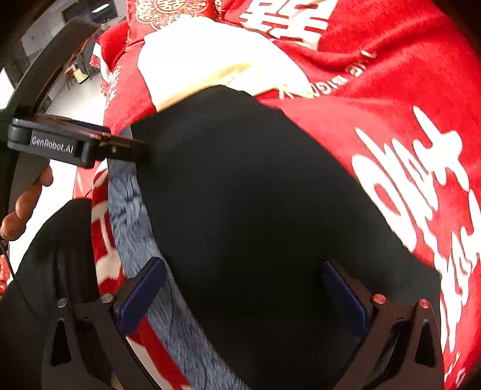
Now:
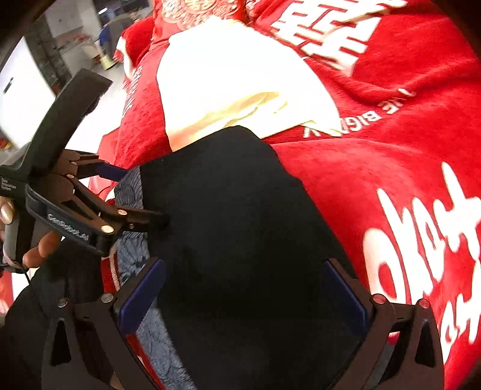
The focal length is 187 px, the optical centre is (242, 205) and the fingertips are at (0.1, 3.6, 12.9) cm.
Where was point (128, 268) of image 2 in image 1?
[118, 207]
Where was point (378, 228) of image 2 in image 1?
[363, 155]
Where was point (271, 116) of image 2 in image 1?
[247, 82]
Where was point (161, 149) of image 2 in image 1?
[148, 115]
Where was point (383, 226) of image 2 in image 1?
[367, 154]
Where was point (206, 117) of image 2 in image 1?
[189, 87]
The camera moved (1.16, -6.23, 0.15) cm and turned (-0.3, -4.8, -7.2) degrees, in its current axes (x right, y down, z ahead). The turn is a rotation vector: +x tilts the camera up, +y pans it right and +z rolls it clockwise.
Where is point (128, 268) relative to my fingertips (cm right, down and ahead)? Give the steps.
Same point in image 1: (118, 207)
Lens distortion: too large to triangulate
Depth by eye: about 13.4 cm
Right of the camera: about -9.9 cm
Down from the camera: about 5.6 cm
Offset = (right, down, depth) - fingertips = (-9.9, 5.6, 13.4) - (0.1, 3.6, 12.9) = (-10.0, 2.0, 0.5) cm
If I closed now, would that point be between the fingertips? no
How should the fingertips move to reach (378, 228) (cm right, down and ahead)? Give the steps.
Same point in image 1: (363, 155)
Lens distortion: too large to triangulate
Depth by eye: about 15.7 cm
Right of the camera: about 14.3 cm
Down from the camera: about 2.5 cm
Offset = (right, down, depth) - fingertips = (14.3, 2.5, 15.7) - (0.1, 3.6, 12.9) = (14.2, -1.1, 2.8) cm
If I closed now, would that point be between the fingertips? no
